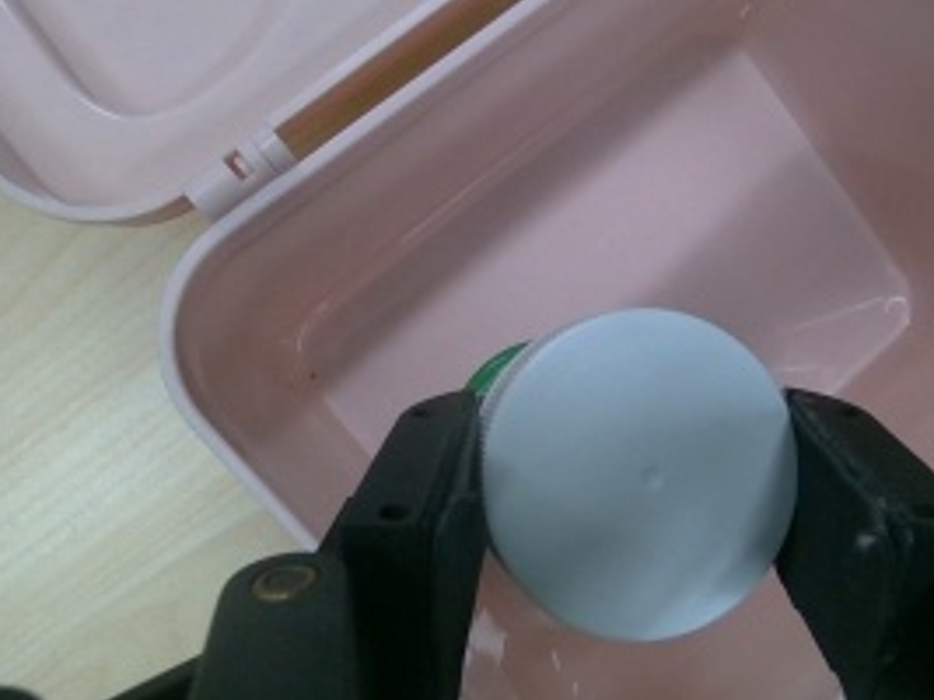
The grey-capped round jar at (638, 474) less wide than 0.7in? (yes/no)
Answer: No
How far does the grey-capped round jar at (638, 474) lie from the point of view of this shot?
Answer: The grey-capped round jar at (638, 474) sits about 3.6in away.
